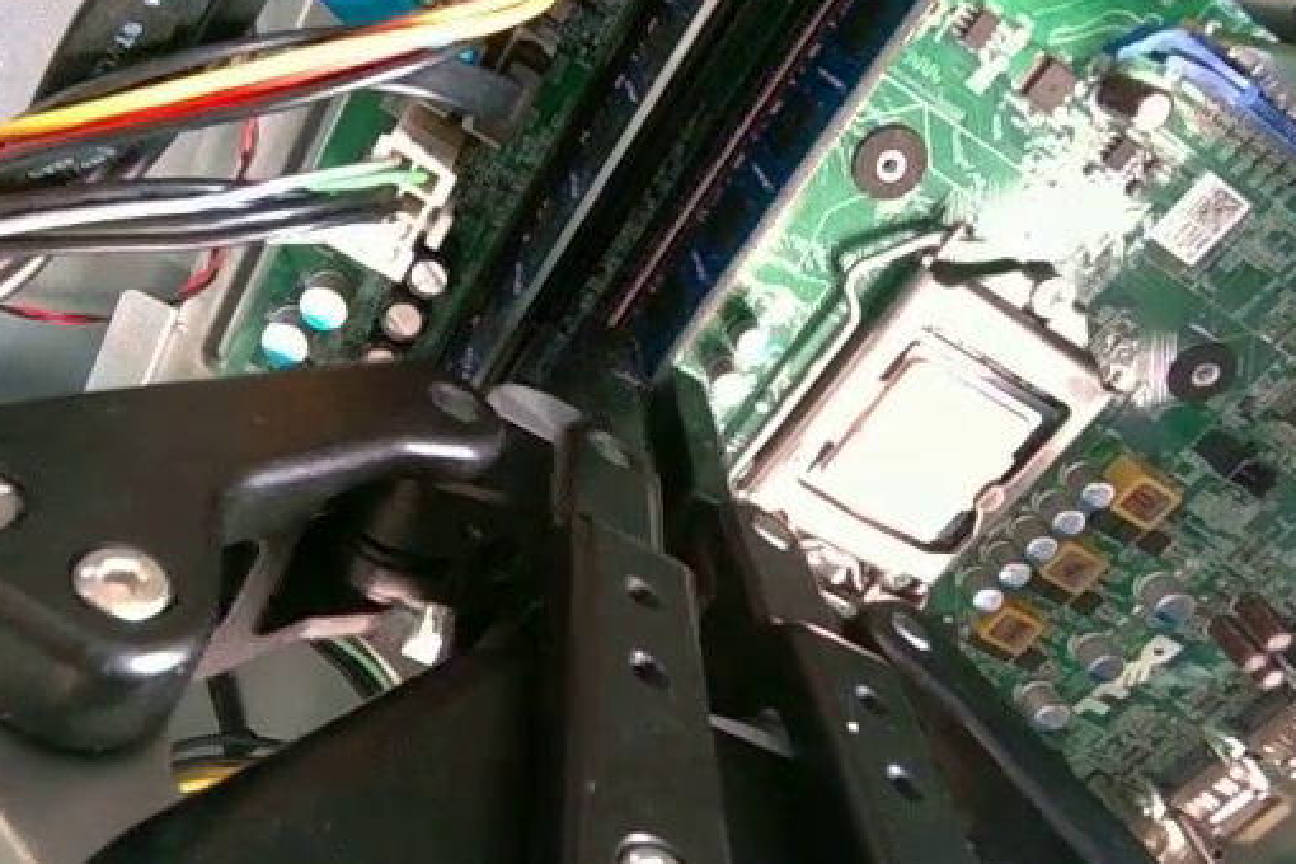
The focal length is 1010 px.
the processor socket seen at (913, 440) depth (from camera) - 183 millimetres
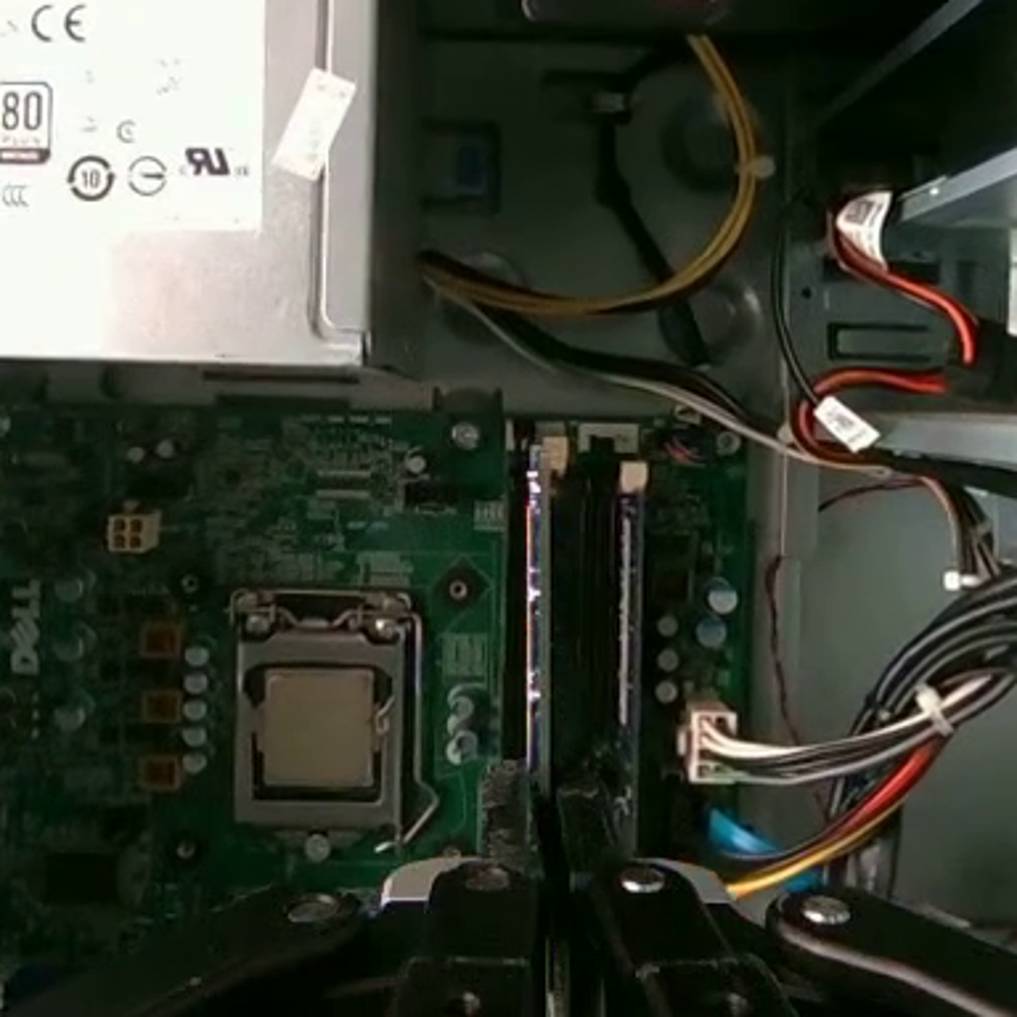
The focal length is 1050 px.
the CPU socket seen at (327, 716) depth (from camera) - 287 millimetres
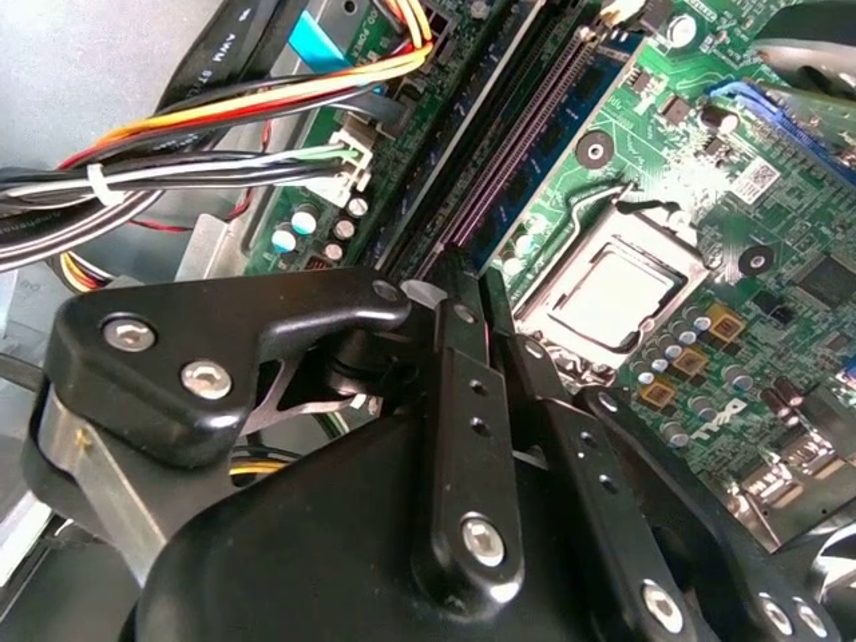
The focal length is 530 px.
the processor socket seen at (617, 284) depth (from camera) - 186 millimetres
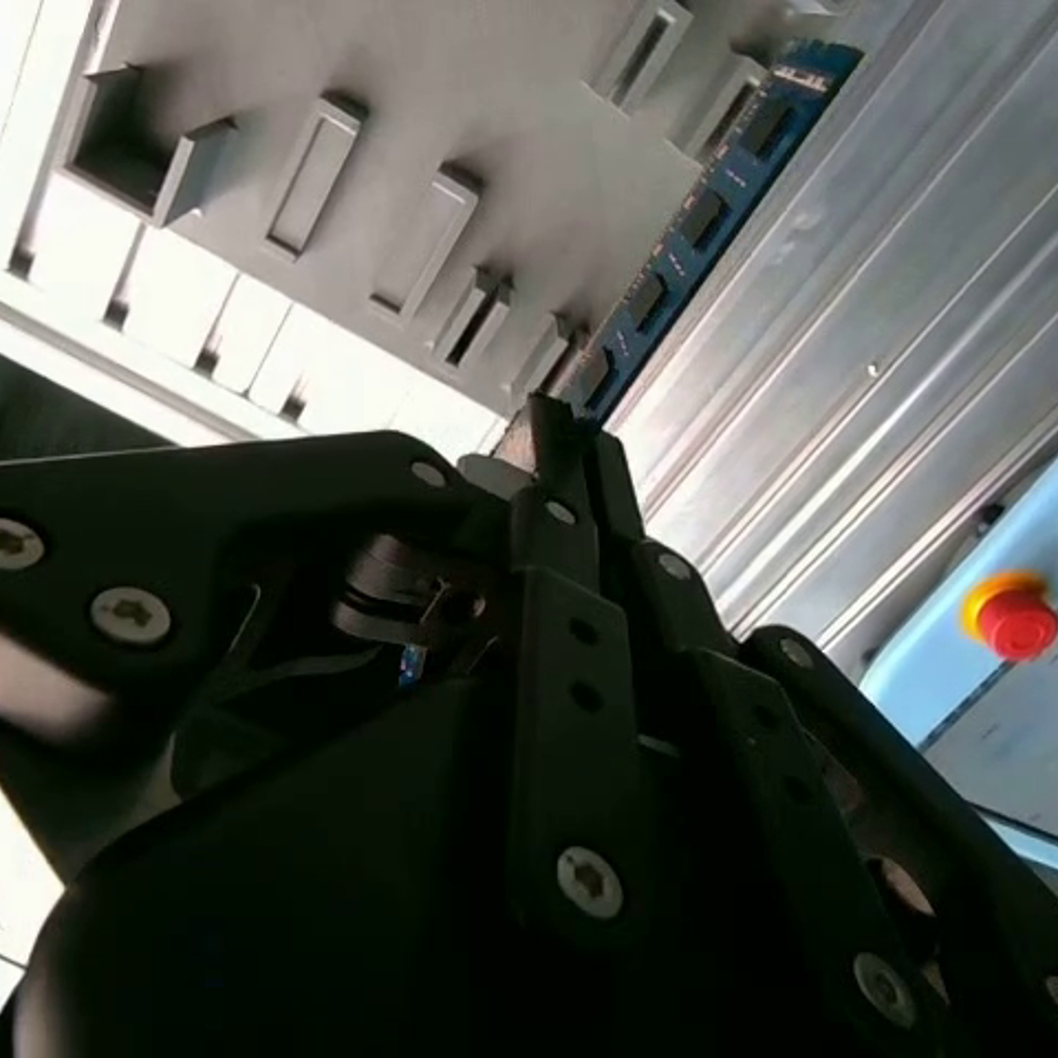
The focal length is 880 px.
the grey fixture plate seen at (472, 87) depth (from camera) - 303 millimetres
